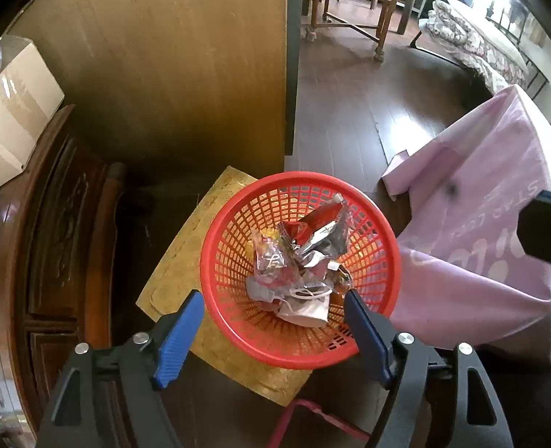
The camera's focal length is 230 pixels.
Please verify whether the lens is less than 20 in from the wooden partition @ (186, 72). Yes.
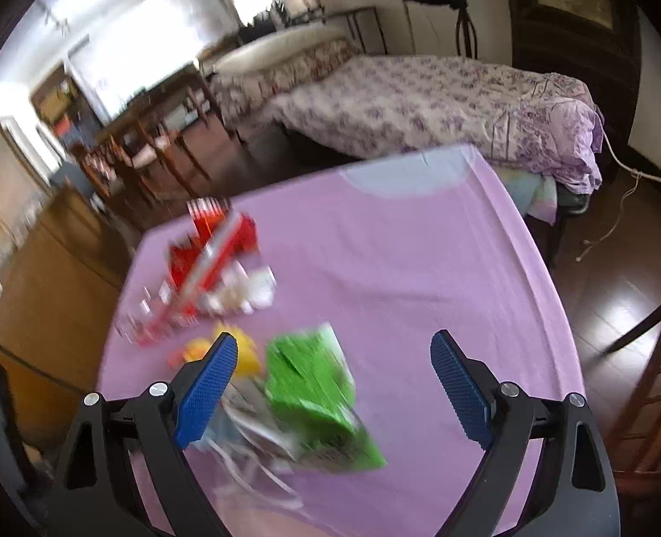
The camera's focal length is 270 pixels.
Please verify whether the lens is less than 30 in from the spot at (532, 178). Yes.
